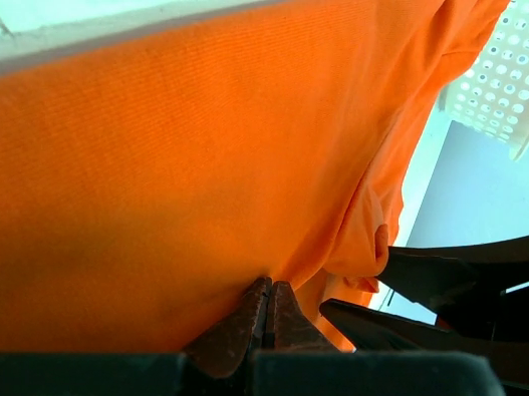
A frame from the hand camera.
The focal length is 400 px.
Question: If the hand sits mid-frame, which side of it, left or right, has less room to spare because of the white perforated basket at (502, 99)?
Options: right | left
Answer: right

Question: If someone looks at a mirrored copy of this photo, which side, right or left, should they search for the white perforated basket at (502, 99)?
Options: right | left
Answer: left

